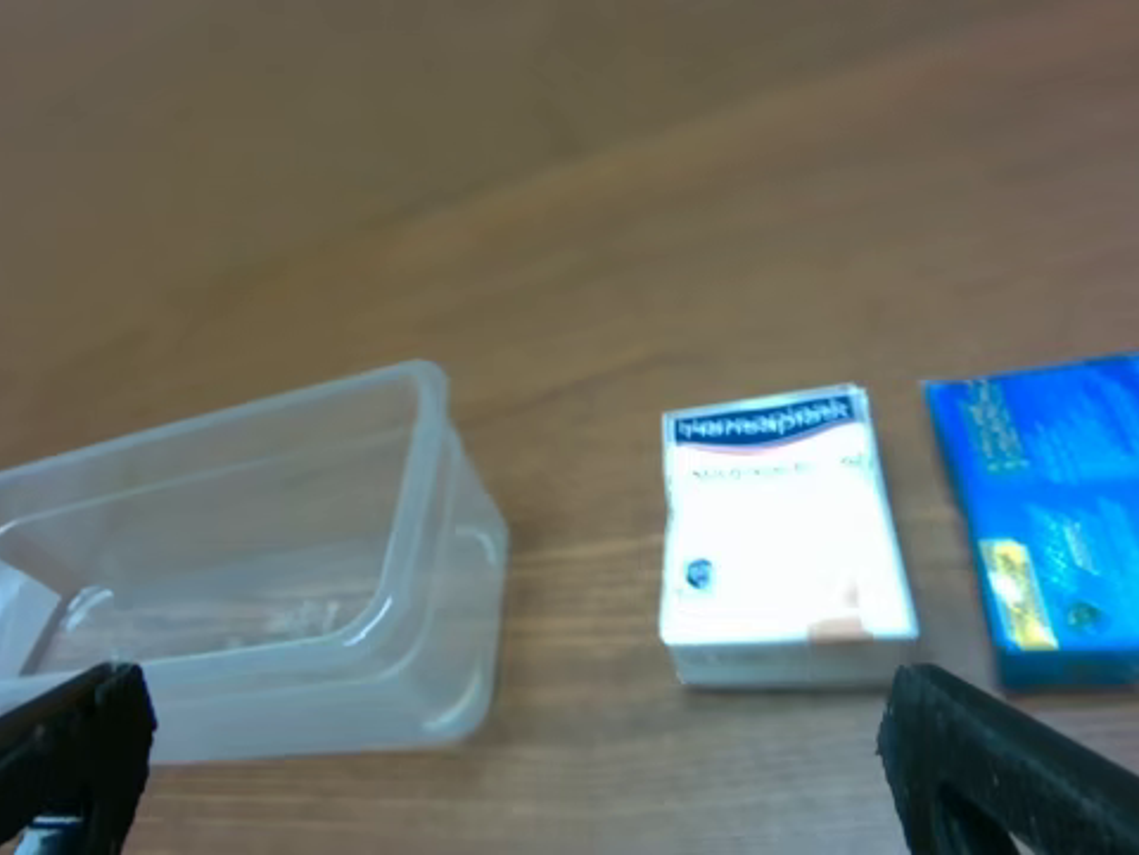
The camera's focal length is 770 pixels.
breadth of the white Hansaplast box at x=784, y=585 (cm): 7.7
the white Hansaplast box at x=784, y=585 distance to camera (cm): 25.8
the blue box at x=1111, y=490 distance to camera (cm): 24.1
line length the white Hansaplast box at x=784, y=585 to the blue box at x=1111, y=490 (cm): 10.5
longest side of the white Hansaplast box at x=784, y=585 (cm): 11.2
